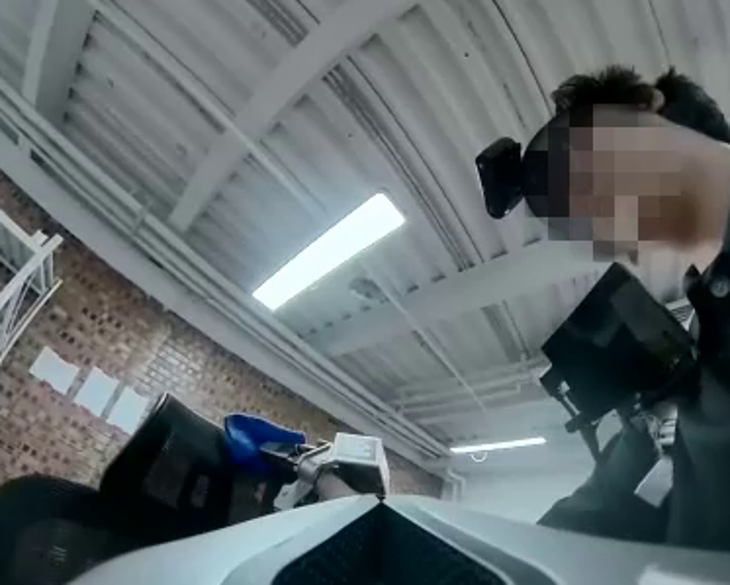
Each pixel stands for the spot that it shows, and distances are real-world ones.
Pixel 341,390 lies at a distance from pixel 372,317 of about 0.93 m.
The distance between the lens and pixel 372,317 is 2.50 m.
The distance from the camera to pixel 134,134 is 1.81 m.
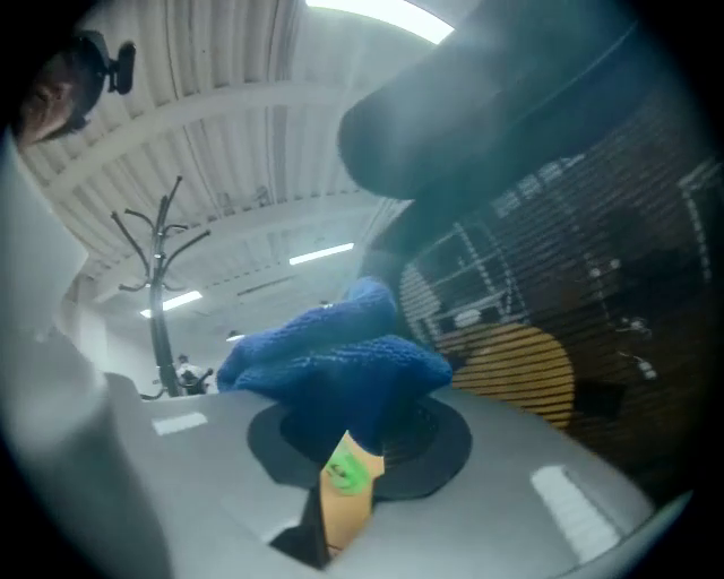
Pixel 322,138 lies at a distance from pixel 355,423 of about 2.35 m.
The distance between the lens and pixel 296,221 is 2.30 m.
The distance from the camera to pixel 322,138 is 1.56 m.
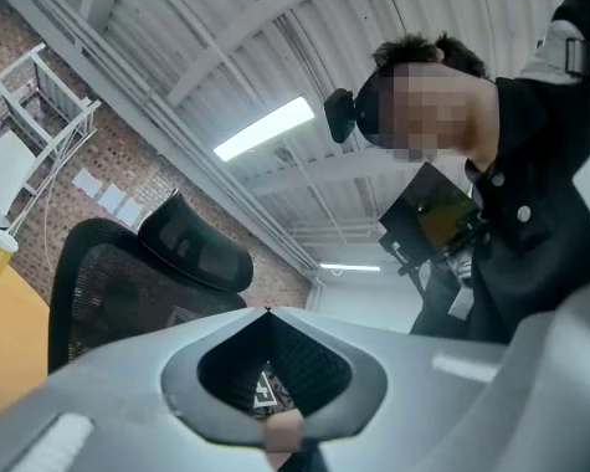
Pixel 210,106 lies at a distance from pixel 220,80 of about 0.40 m.
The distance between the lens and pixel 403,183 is 2.16 m.
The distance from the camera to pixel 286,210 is 3.37 m.
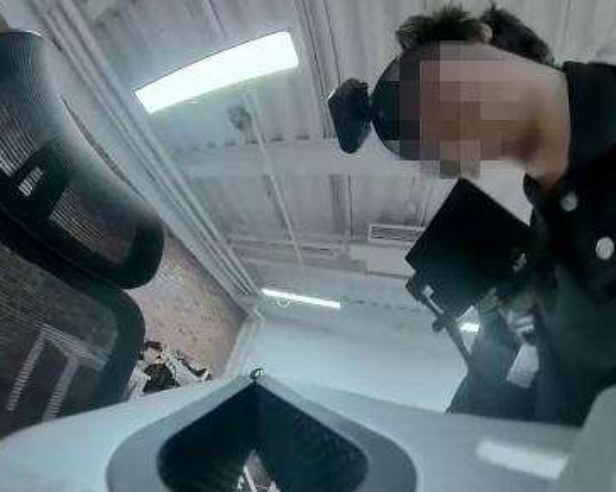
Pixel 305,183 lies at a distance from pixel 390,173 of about 0.84 m.
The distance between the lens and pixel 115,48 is 1.47 m.
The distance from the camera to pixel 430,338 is 3.58 m.
